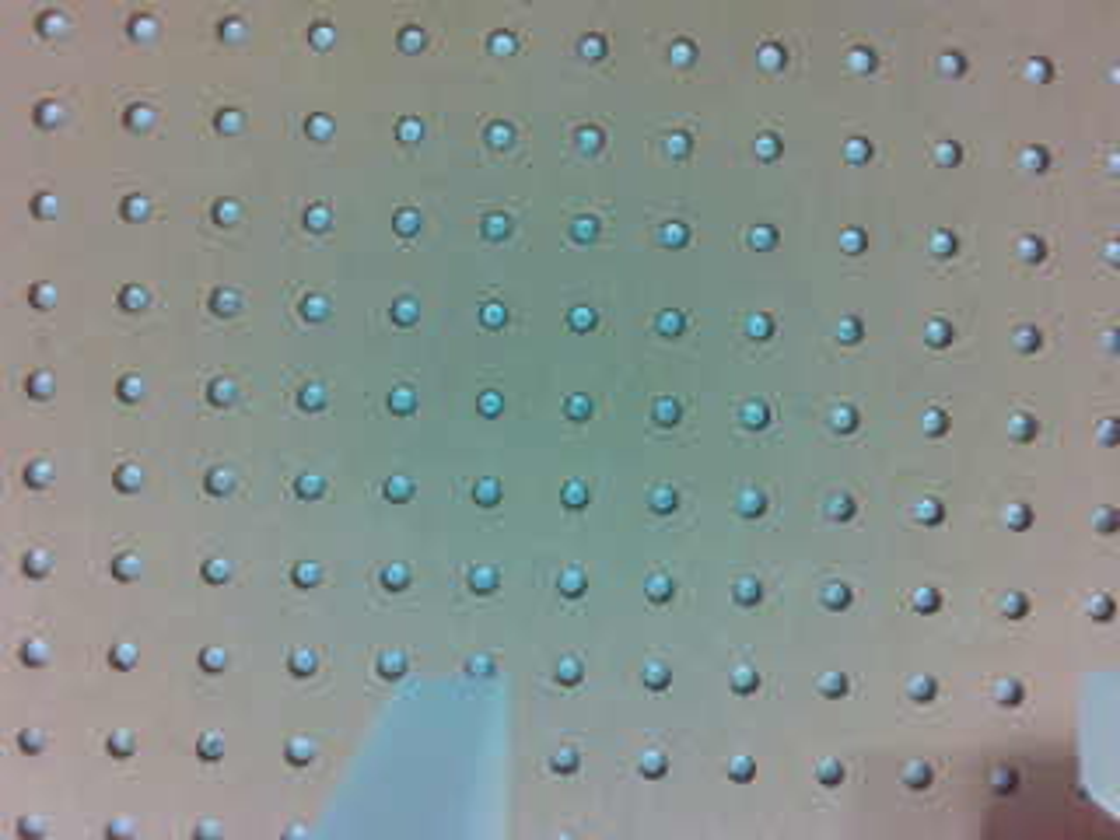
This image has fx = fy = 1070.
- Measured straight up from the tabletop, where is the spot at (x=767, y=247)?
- 0 mm
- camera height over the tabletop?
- 307 mm
